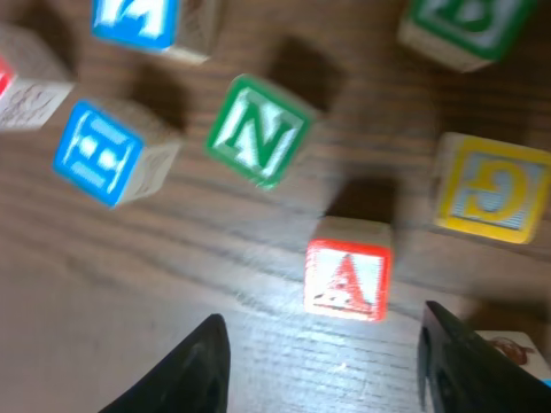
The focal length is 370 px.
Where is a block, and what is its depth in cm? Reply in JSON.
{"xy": [498, 173], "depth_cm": 11.5}
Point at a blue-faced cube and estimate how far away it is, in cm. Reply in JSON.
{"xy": [118, 145], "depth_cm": 13.5}
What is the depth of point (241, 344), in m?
0.183
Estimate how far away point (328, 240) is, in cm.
13.3
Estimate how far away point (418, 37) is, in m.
0.121
